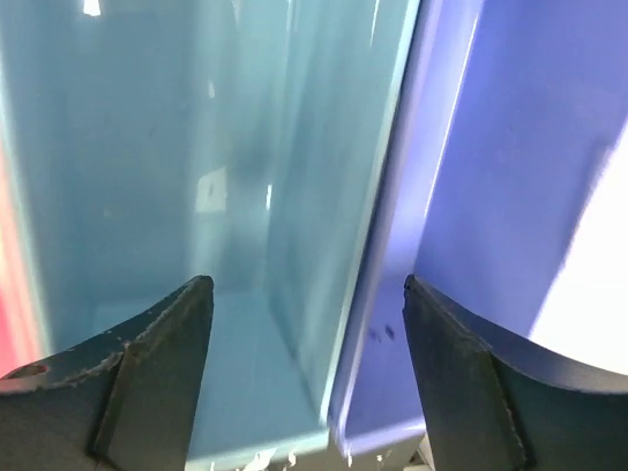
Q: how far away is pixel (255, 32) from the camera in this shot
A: The z-distance from the camera to pixel (255, 32) is 14.6 centimeters.
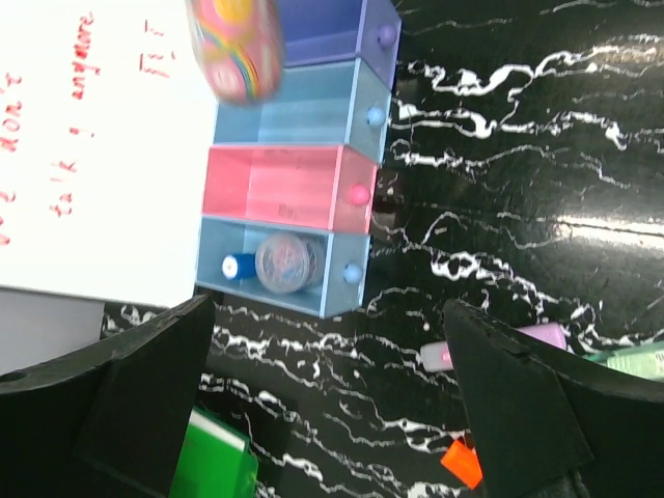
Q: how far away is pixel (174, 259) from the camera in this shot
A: The z-distance from the camera to pixel (174, 259) is 49.2 centimeters.
